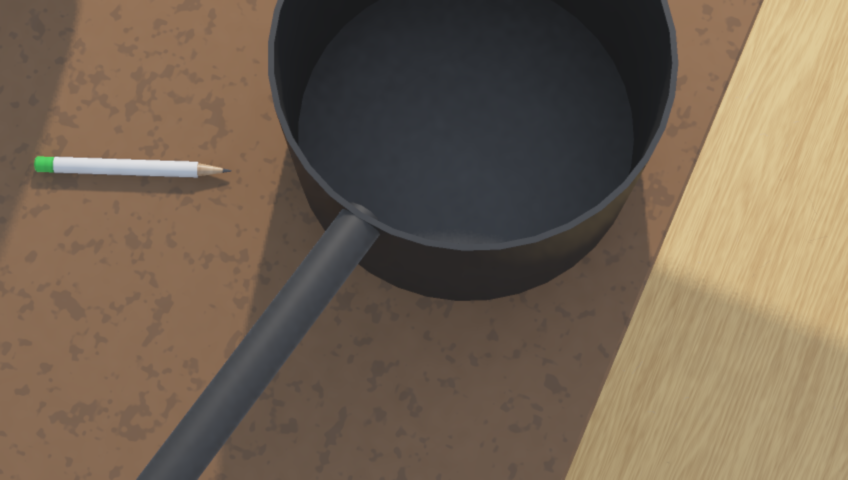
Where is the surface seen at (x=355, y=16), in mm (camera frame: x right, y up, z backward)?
(-39, 128, -834)

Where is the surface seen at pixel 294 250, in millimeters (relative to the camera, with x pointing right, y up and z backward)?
(-71, -6, -800)

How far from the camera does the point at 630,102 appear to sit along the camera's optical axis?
32.16 inches

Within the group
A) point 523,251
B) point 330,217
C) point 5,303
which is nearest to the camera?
point 523,251

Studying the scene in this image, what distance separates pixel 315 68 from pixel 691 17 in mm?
218

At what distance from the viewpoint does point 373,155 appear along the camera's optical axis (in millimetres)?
811

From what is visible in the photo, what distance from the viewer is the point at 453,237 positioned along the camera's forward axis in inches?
31.42

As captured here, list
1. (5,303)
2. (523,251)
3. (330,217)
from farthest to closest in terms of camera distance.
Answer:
(5,303), (330,217), (523,251)

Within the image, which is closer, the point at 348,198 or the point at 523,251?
the point at 523,251

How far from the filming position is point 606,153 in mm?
812

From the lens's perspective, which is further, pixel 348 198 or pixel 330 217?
pixel 348 198

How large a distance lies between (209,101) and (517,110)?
174 mm

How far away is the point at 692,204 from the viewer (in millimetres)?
1579

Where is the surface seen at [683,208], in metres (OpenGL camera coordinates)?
(0.281, 0.034, -1.578)

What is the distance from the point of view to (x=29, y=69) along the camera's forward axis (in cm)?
82.9

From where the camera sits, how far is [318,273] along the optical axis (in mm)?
672

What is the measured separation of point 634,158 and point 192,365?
26.5cm

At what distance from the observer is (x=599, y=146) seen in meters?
0.813

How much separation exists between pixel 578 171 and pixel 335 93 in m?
0.143

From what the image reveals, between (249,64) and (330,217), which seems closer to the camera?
(330,217)

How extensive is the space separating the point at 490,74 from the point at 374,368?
0.180 meters

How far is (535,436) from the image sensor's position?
773mm

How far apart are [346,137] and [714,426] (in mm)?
820
